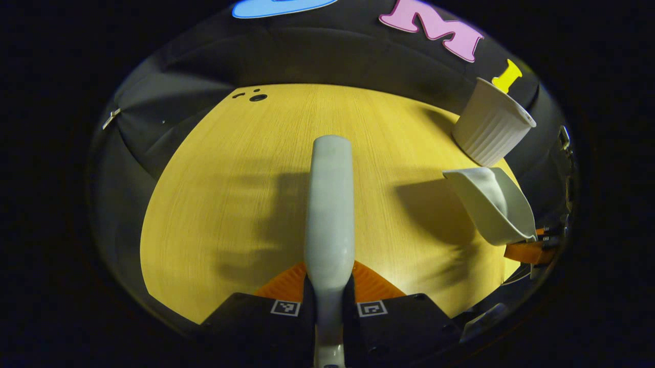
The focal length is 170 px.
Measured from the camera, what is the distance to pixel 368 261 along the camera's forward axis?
0.18 metres

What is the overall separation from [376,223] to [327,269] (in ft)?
0.44

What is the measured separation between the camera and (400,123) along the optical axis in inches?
13.85

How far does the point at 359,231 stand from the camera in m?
0.20

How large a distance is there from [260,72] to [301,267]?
2.013 feet

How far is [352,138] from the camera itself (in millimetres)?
300

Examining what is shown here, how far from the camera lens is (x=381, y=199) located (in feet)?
0.76

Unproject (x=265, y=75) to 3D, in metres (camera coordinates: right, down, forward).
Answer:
(-0.210, -0.430, 0.405)

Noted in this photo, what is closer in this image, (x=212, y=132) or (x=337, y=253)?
(x=337, y=253)

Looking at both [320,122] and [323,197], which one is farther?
[320,122]

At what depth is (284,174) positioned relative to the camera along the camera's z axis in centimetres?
24.3

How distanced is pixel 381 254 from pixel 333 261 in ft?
0.39

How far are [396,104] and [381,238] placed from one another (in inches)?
17.86

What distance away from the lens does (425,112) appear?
1.382 feet

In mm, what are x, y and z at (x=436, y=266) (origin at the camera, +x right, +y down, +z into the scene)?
(160, 132, 174)

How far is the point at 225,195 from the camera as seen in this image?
0.21 meters

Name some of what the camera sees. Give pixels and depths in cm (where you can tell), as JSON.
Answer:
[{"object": "black cloth wall", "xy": [327, 56]}, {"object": "dustpan", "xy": [494, 204]}, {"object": "small broom", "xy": [330, 204], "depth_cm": 11.4}, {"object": "white ribbed garbage bin", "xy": [491, 128]}, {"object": "wooden table", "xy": [220, 214], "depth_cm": 19.7}]

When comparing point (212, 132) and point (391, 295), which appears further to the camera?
point (212, 132)
